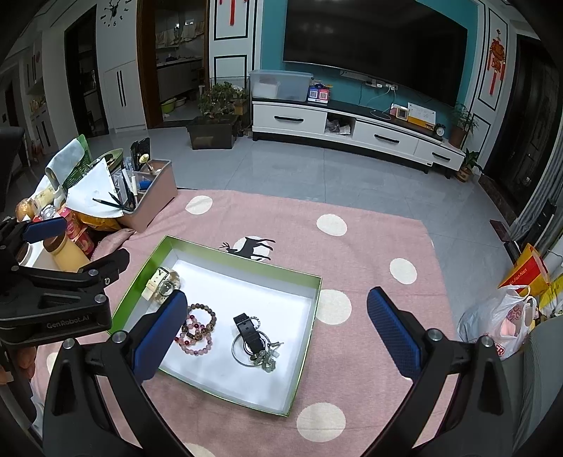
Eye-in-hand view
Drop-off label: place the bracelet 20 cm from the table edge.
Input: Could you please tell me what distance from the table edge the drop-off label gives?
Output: 20 cm
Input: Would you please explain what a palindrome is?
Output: A palindrome is a word or phrase that reads the same forwards and backwards, such as "level".
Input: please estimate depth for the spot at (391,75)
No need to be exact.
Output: Relative to the camera, the spot at (391,75) sits at a depth of 133cm.
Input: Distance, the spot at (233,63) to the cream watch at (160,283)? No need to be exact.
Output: The distance separating the spot at (233,63) and the cream watch at (160,283) is roughly 200cm.
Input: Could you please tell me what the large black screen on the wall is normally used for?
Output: Watching programmes and videos
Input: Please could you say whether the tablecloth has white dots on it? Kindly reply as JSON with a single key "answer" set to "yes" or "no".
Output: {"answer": "yes"}
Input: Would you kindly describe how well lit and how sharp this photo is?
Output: The photo is evenly lit and mostly sharp, with the room clearly visible.
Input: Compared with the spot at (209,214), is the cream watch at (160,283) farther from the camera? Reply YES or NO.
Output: NO
